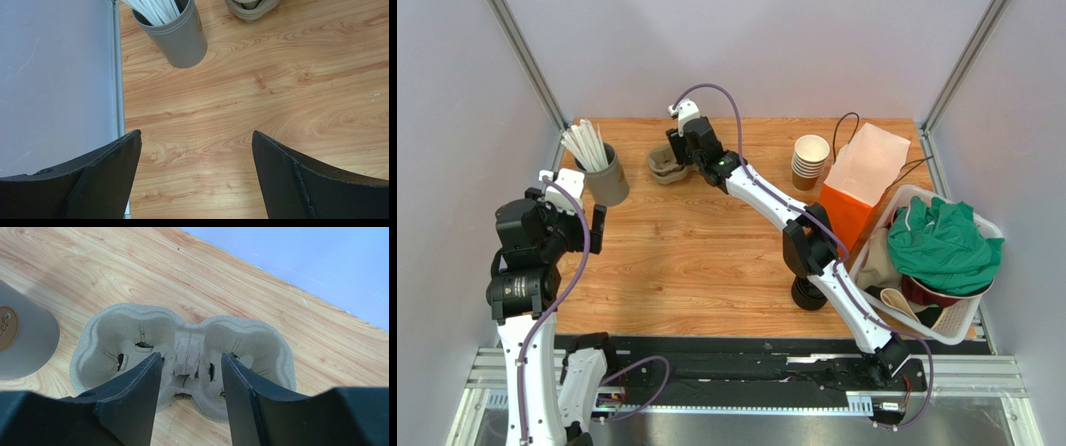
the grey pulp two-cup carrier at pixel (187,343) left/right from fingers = 0.4 cm left
